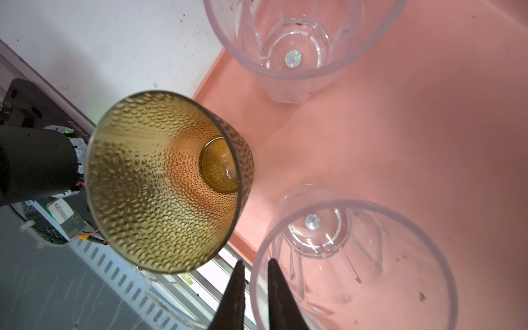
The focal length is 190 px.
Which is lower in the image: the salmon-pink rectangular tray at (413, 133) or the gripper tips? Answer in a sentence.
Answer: The gripper tips are lower in the image.
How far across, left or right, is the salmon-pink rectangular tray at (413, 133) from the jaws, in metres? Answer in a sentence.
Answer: To line the gripper up with the salmon-pink rectangular tray at (413, 133), it needs to move 0.130 metres right.
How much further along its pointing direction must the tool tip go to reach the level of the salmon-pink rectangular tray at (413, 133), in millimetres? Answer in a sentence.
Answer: The forward offset of the salmon-pink rectangular tray at (413, 133) from the gripper's fingertips along the gripper's pointing direction is 79 millimetres.
